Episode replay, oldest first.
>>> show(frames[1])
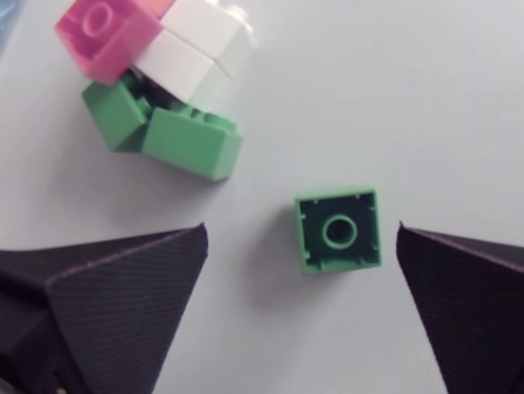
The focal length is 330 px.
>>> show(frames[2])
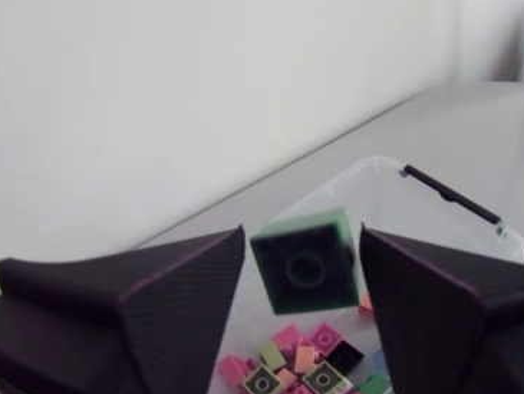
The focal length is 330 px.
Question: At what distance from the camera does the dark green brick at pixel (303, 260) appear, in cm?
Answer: 10.0

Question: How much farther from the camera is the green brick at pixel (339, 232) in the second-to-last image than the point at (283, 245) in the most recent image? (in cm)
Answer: 2.8

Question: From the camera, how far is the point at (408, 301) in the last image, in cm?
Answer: 6.8

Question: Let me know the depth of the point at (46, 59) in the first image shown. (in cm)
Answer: 15.6

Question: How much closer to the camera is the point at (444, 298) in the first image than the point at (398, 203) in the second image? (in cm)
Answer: 23.3

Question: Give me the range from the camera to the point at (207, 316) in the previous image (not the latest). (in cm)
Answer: 15.7

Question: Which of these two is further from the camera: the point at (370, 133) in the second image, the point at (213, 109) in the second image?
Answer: point at (370, 133) in the second image

